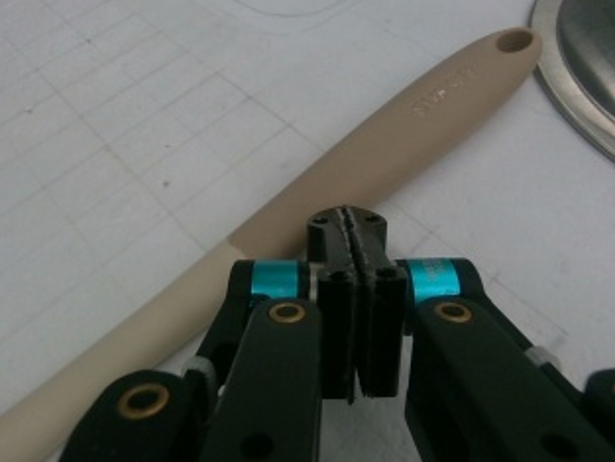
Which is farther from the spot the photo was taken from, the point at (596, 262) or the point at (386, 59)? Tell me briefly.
The point at (386, 59), by depth.
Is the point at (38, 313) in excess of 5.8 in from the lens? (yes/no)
No
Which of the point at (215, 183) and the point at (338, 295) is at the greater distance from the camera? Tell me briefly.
The point at (215, 183) is the farther one.
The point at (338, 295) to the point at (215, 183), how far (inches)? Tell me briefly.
That's roughly 2.9 in.
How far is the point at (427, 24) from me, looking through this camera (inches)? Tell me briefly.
6.4 in from the camera.
